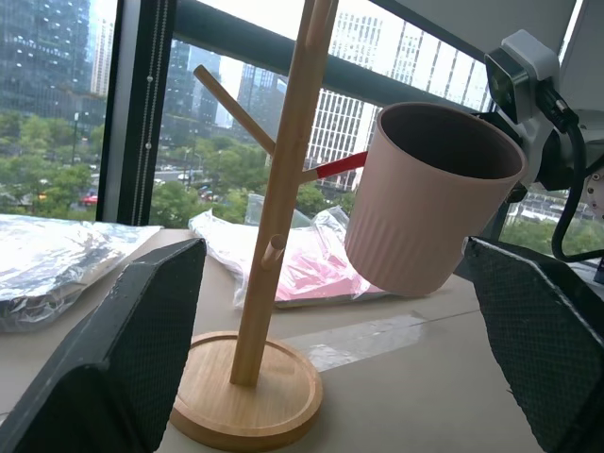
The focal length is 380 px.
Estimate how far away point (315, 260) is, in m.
0.586
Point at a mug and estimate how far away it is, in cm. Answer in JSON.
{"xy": [406, 221], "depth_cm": 21.0}
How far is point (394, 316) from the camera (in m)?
0.524
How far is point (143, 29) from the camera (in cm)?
68.8
